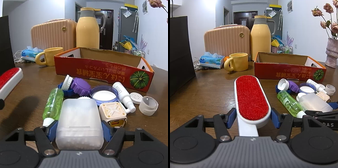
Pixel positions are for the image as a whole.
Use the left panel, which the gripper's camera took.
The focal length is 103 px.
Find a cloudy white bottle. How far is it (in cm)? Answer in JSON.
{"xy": [79, 120], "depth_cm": 12.5}
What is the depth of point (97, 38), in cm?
50.0
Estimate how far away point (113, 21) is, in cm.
328.1
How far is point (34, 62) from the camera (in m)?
0.516
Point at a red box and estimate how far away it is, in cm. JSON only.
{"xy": [104, 73], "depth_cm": 29.1}
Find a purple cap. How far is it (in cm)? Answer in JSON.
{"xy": [80, 85], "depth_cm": 23.7}
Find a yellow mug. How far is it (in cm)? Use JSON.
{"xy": [50, 56], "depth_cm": 42.2}
